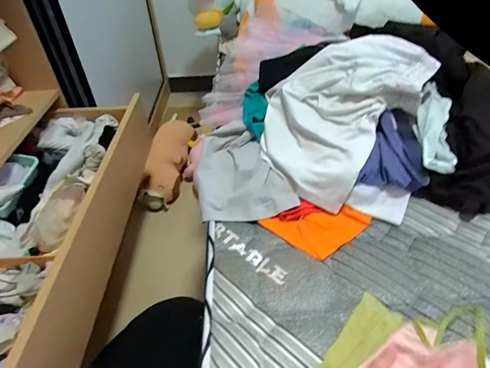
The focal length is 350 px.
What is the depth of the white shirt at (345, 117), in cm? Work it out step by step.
Edge pixels: (417, 45), (298, 195)
Physical size: about 39.1 cm
Size in the image = sqrt((417 - 298)^2 + (195 - 45)^2) = 191 px
Depth = focal length * physical size / size in the image = 350 * 39.1 / 191 = 71.6 cm
